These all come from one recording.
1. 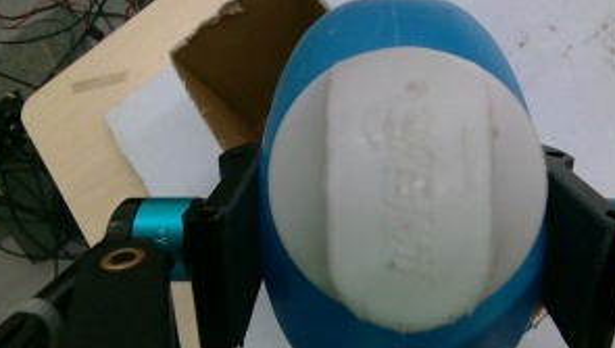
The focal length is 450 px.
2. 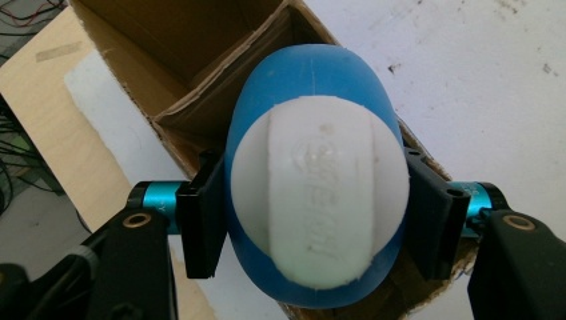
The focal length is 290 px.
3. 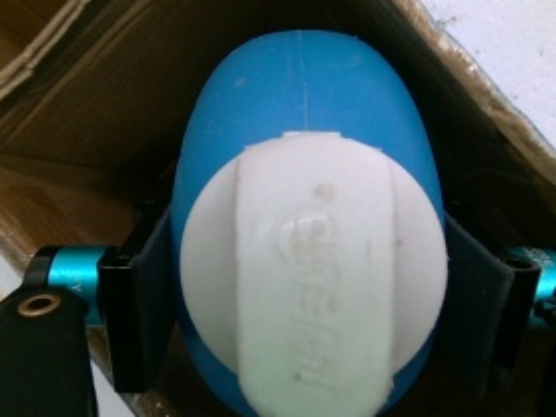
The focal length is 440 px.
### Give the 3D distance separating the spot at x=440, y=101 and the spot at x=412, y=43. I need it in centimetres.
roughly 1.7 cm

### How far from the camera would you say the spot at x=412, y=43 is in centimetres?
It's about 9.7 cm away.

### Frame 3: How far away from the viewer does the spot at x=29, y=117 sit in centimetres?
Looks like 10.7 cm.

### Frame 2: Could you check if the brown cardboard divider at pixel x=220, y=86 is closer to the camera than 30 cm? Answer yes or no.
Yes

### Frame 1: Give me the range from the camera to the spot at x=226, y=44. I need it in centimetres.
The spot at x=226, y=44 sits about 31.4 cm away.

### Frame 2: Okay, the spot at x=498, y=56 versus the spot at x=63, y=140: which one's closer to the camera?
The spot at x=498, y=56 is closer.

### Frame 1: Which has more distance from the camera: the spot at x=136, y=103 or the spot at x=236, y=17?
The spot at x=136, y=103, I'd say.

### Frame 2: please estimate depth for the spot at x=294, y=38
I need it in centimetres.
About 16.7 cm from the camera.

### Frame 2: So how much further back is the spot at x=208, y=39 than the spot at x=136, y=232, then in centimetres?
The spot at x=208, y=39 is 22.3 cm farther back.

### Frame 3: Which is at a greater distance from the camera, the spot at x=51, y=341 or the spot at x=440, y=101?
The spot at x=440, y=101, it's more distant.

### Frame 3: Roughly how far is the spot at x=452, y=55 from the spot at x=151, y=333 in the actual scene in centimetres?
Looks like 8.1 cm.

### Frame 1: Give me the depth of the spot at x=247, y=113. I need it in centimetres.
41.0 cm.

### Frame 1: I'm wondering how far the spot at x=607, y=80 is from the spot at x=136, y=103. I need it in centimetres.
Somewhere around 45.6 cm.

